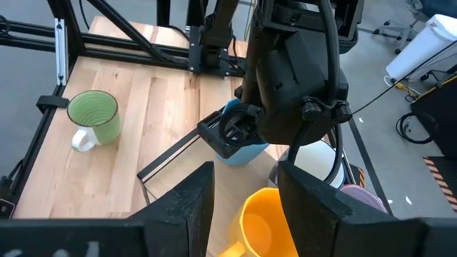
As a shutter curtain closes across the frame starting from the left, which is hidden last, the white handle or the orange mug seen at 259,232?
The orange mug
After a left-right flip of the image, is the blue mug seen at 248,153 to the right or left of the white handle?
Left
